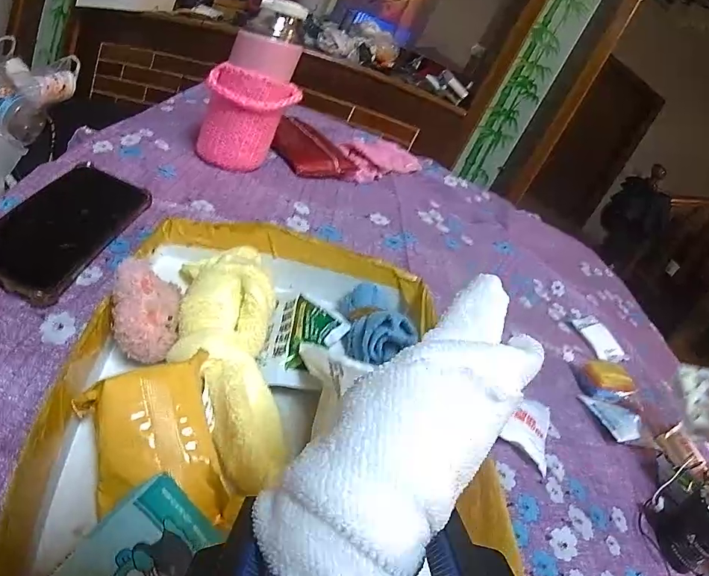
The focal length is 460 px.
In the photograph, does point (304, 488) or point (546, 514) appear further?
point (546, 514)

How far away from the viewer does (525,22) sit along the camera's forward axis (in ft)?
3.63

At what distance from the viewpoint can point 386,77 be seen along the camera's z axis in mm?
1180

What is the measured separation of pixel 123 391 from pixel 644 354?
0.67 m

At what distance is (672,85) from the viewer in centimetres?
373.4

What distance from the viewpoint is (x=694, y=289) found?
107.06 inches

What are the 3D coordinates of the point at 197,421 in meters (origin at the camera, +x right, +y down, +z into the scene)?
(-0.062, 0.051, 0.168)

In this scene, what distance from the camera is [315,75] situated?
115.6 cm

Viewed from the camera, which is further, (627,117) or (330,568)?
(627,117)

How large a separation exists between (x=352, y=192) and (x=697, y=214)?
3596 mm

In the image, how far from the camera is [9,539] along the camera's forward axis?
100 millimetres

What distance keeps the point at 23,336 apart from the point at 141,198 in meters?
0.17

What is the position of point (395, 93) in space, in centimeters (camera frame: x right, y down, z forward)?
(11.2, -55.3, 120.8)

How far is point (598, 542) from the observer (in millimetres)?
241

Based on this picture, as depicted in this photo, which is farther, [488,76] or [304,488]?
[488,76]

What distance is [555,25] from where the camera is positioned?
120.7 centimetres

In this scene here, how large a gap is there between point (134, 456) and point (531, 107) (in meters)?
1.56
